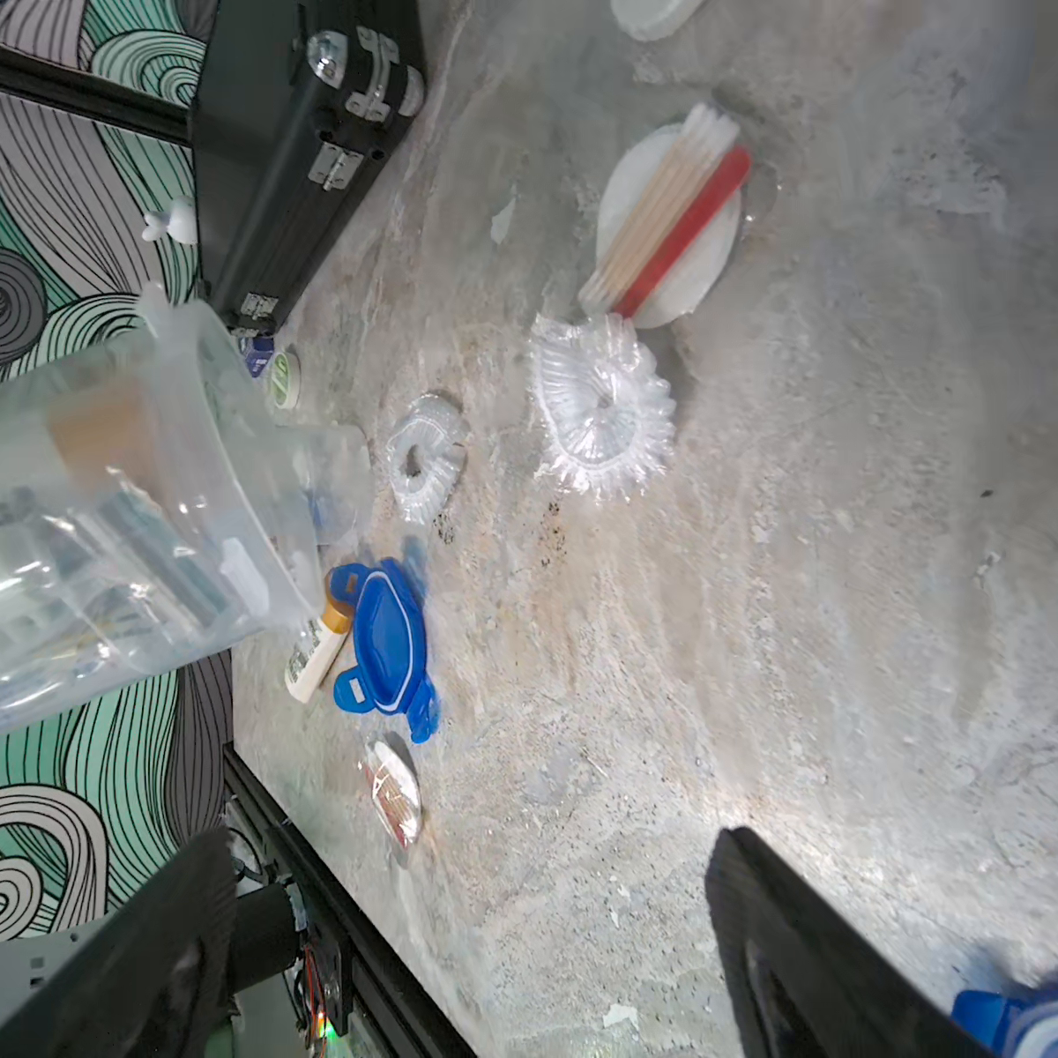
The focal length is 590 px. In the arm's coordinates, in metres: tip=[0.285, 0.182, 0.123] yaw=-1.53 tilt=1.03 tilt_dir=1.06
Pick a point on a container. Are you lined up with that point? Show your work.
Container: at (57, 538)
Going straight down, the gripper lands at: (829, 720)
Gap right in the image ≈ -0.073 m
Gap up in the image ≈ 0.046 m
Image right, in the arm's axes = (cos(yaw), sin(yaw)) = (cos(-1.53), sin(-1.53)) = (0.041, -0.999)
Image up, in the arm's axes = (-sin(yaw), cos(yaw)) = (0.999, 0.041)
Move = gap right × image right + gap up × image up = -0.073 × (0.041, -0.999) + 0.046 × (0.999, 0.041) = (0.043, 0.075) m
Target = tip + move = (0.285, 0.182) + (0.043, 0.075) = (0.328, 0.257) m
Distance to move = √(0.043² + 0.075²) = 0.086 m
Lined up (within 0.02 m)? 0.086 ≥ 0.02, so no
